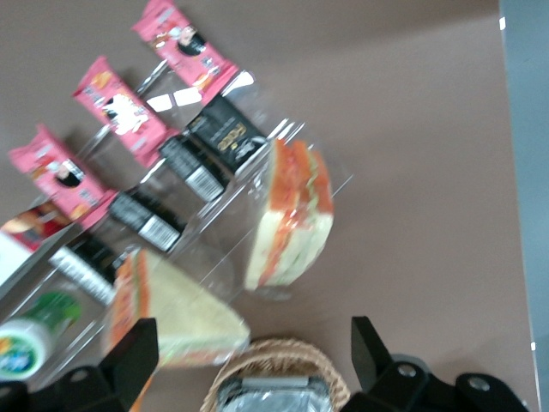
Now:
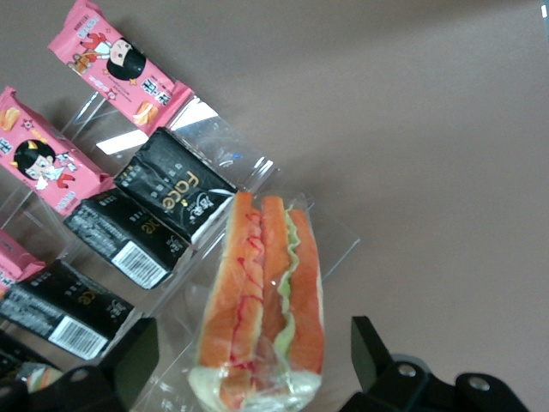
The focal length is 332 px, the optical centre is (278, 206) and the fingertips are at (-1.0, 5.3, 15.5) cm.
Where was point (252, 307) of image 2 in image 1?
[294, 192]
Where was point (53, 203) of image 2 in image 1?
[129, 145]
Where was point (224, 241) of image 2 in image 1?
[267, 167]
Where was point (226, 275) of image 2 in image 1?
[277, 177]
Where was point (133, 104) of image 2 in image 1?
[193, 74]
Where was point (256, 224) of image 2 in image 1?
[290, 154]
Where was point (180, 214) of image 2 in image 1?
[229, 154]
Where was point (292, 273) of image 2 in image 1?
[314, 179]
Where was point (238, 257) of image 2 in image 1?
[282, 169]
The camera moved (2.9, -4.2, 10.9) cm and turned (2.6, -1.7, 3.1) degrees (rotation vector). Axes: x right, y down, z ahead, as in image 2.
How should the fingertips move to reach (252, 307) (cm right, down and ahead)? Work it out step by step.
In image 1: (294, 192)
Lens distortion: small
Corrected for the turn = (294, 192) rotated by (-2.6, 1.7, -3.1) degrees = (303, 206)
Shift in y = 206 - 307 = -101 px
Pixels from centre = 206 - 206 = 0 px
Depth = (focal length · move down - pixels from centre · move ahead) / shift = (332 · (-4.2) - 0 · 10.9) / (-101) = (-1394.4 - 0) / (-101) = -1394.4 / (-101) = 13.8 cm
Right of the camera = (x - centre x) · depth / focal length = (252 - 278) · 13.8 / 332 = -1.1 cm
Down from the camera = (y - centre y) · depth / focal length = (307 - 206) · 13.8 / 332 = 4.2 cm
Offset = (right, down, depth) - fingertips = (-1.1, 4.2, 13.8) - (-1.0, 5.3, 15.5) = (-0.1, -1.1, -1.7) cm
Between the fingers? maybe
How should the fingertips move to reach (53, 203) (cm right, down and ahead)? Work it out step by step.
In image 1: (129, 145)
Lens distortion: small
Corrected for the turn = (129, 145) rotated by (-2.6, 1.7, -3.1) degrees = (139, 169)
Shift in x = 139 - 53 = 86 px
Pixels from centre = 139 - 278 = -139 px
Depth = (focal length · move right - pixels from centre · move ahead) / shift = (332 · 2.9 - (-139) · 10.9) / 86 = (962.8 - (-1515.1)) / 86 = 2477.9 / 86 = 28.8 cm
Right of the camera ≈ -19.8 cm
Down from the camera ≈ -0.2 cm
Offset = (right, down, depth) - fingertips = (-19.8, -0.2, 28.8) - (-1.0, 5.3, 15.5) = (-18.8, -5.5, 13.3) cm
Between the fingers? no
